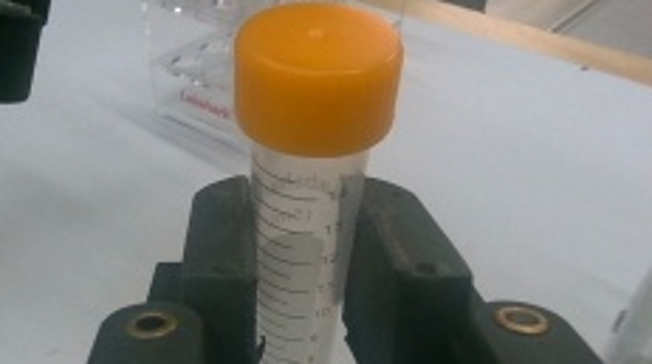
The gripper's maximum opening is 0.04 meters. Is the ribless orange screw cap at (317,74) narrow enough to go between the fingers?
yep
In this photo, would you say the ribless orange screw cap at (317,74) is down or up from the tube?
up
